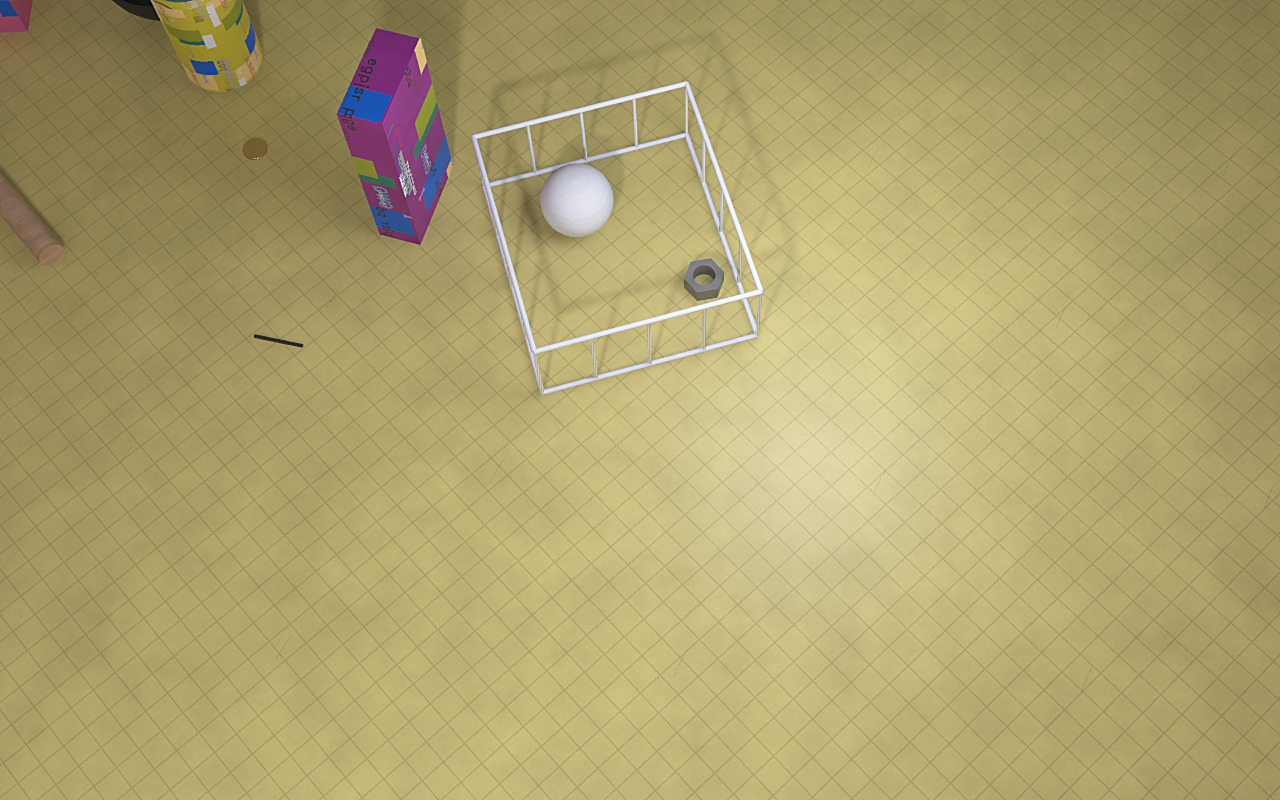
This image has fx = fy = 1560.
Camera-wise, the spot at pixel (1142, 672) or the coin near (255, 148), which is closer?
A: the spot at pixel (1142, 672)
B: the coin near (255, 148)
=> A
How far are the ball near (576, 200) and the coin near (255, 148) from each other?
A: 0.5 metres
B: 0.3 metres
C: 0.2 metres
D: 0.1 metres
=> B
Checking: how far is the spot at pixel (397, 95) from my camera right now?
A: 0.6 metres
B: 1.3 metres
=> B
What is the distance between the camera and the ball near (576, 200)?
A: 0.7 metres
B: 1.4 metres
=> B
What is the Euclidean distance between the nut near (700, 270) and the box near (396, 135)?
A: 0.2 metres
B: 0.3 metres
C: 0.1 metres
=> B
